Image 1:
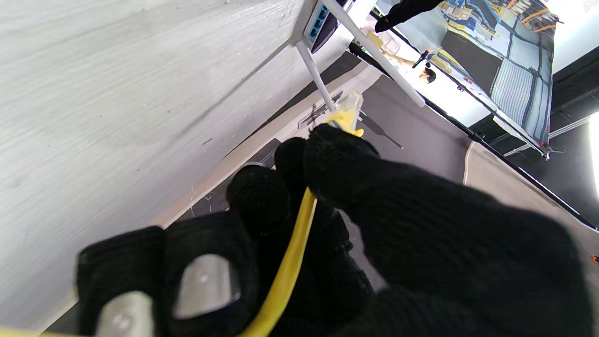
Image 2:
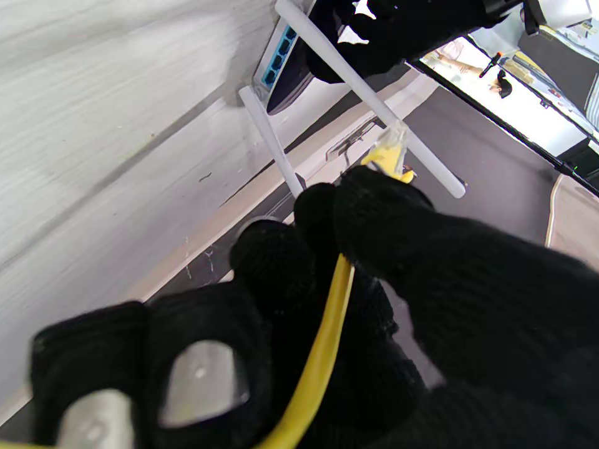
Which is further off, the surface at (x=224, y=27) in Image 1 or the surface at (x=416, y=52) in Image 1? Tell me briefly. The surface at (x=416, y=52) in Image 1 is further.
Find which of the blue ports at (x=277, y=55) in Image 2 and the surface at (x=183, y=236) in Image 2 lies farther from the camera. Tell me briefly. The surface at (x=183, y=236) in Image 2 is further away.
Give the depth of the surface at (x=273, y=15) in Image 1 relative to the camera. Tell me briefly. It's 11.5 inches away.
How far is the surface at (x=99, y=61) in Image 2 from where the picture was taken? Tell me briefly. It's about 6.9 inches away.
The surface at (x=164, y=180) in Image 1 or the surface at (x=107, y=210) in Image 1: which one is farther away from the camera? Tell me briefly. the surface at (x=164, y=180) in Image 1
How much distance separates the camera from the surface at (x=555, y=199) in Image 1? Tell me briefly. Around 37.6 inches.
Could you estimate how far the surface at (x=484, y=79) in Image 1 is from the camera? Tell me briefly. About 59.7 inches.
